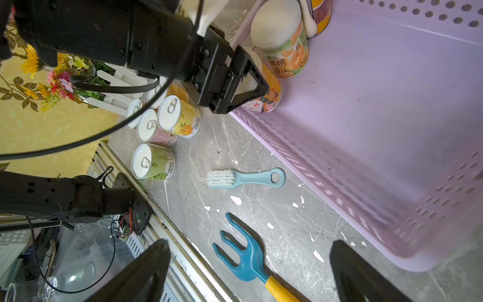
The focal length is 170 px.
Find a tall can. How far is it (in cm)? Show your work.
Location: (153, 162)
Edge pixels: (152, 178), (154, 146)
Span in the image = sqrt((154 - 152)^2 + (178 - 146)^2) = 32 px
Actual span ≈ 6.9 cm
Depth = focal length * actual span / span in the image = 170 * 6.9 / 32 = 36.7 cm
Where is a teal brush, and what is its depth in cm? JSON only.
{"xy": [229, 178], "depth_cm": 32.5}
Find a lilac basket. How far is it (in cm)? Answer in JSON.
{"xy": [373, 127], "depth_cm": 23.8}
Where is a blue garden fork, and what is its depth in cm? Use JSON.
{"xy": [249, 269], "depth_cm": 27.5}
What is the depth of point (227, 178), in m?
0.33
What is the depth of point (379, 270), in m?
0.21
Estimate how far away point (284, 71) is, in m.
0.30
